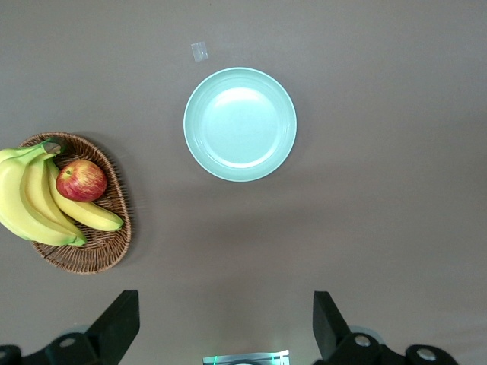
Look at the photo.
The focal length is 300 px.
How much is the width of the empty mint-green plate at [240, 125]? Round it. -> 20 cm
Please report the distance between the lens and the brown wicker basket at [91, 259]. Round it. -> 59 cm
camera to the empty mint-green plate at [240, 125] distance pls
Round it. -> 53 cm
